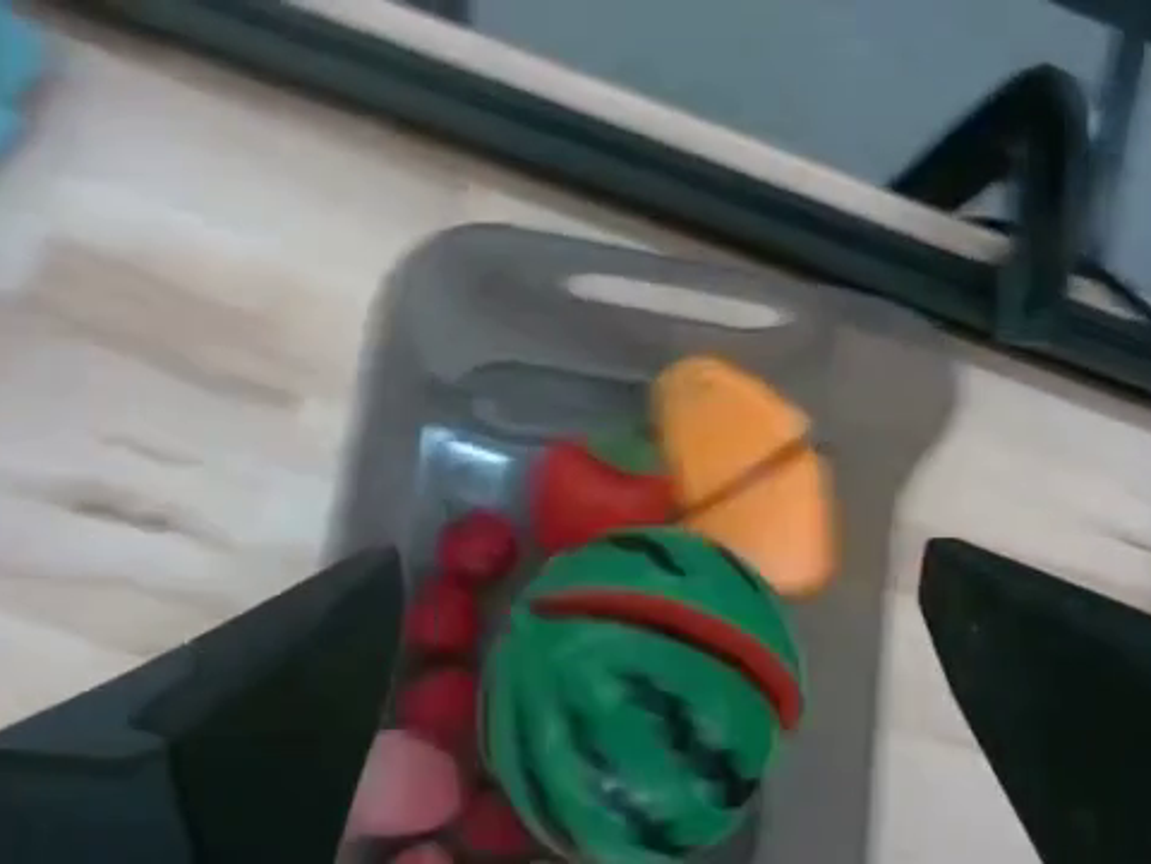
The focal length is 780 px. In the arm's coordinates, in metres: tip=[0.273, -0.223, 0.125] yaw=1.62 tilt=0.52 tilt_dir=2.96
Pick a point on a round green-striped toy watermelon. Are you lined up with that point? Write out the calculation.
Round green-striped toy watermelon: pixel (643, 685)
Spot straight below the gripper: (608, 566)
Error right in the image: about 0.006 m
Error up in the image: about -0.023 m
Image right, in the arm's axes = (cos(yaw), sin(yaw)) = (cos(1.62), sin(1.62)) = (-0.049, 0.999)
Image up, in the arm's axes = (-sin(yaw), cos(yaw)) = (-0.999, -0.049)
Move = error right * image right + error up * image up = 0.006 * (-0.049, 0.999) + (-0.023) * (-0.999, -0.049) = (0.023, 0.007) m
Goal = tip + move = (0.273, -0.223) + (0.023, 0.007) = (0.296, -0.216) m
Length of the move = sqrt(0.023^2 + 0.007^2) = 0.024 m
Lined up (within 0.02 m)? 0.024 >= 0.02, so no
